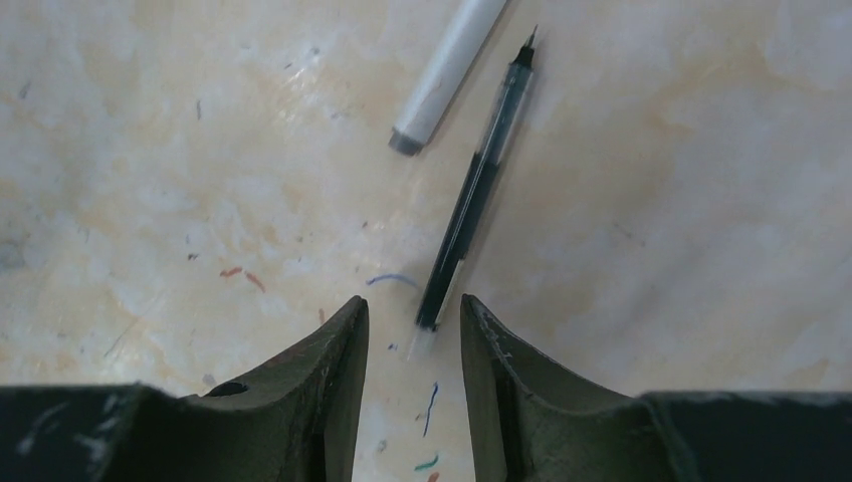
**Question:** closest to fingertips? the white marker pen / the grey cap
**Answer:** The grey cap.

